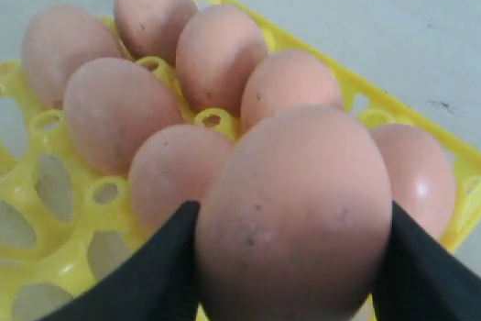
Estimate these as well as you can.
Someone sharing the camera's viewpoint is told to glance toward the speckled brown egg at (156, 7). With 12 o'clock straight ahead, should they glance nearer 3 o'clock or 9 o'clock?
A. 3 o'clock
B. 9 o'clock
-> B
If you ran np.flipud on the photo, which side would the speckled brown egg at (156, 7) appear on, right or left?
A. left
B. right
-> A
